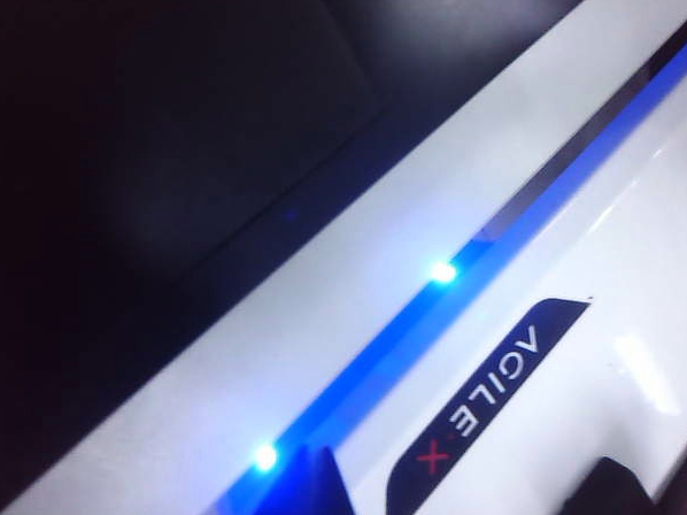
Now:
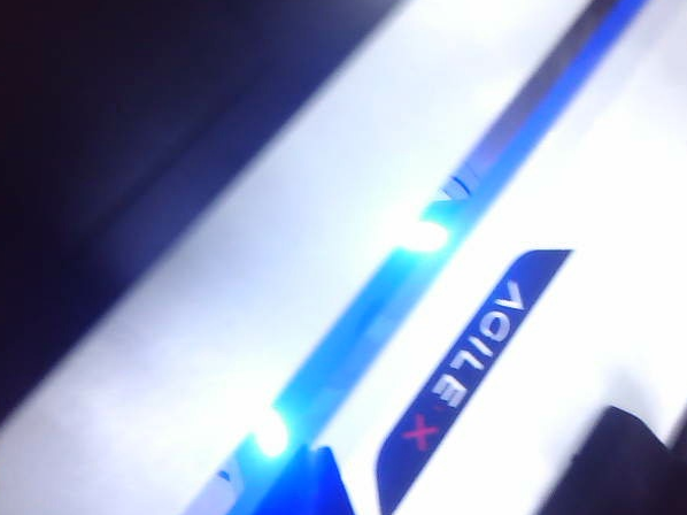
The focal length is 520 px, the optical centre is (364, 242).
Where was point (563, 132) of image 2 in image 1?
[587, 197]
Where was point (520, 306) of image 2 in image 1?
[535, 349]
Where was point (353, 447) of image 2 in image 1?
[368, 467]
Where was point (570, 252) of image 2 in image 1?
[587, 305]
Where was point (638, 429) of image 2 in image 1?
[629, 479]
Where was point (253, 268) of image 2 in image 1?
[308, 286]
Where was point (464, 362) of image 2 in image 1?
[479, 395]
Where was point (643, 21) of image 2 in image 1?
[666, 107]
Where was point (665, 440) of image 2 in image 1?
[652, 495]
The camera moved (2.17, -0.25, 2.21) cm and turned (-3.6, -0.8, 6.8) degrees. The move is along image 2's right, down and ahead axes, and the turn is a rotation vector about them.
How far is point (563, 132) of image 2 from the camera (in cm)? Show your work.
In image 1: (587, 197)
Lens distortion: small
Without the rotation = (587, 197) rotated by (3.6, 0.8, -6.8) degrees = (589, 137)
Shift in x = 589 − 563 = 26 px
Pixels from centre = 589 − 364 = 225 px
Depth = (focal length × move right − pixels from centre × move ahead) / shift = (520 × 2.17 − 225 × 2.21) / 26 = (1128.4 − 497.25) / 26 = 631.15 / 26 = 24.3 cm
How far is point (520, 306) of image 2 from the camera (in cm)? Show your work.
In image 1: (535, 349)
Lens distortion: small
Without the rotation = (535, 349) rotated by (3.6, 0.8, -6.8) degrees = (551, 295)
Shift in x = 551 − 520 = 31 px
Pixels from centre = 551 − 364 = 187 px
Depth = (focal length × move right − pixels from centre × move ahead) / shift = (520 × 2.17 − 187 × 2.21) / 31 = (1128.4 − 413.27) / 31 = 715.13 / 31 = 23.1 cm
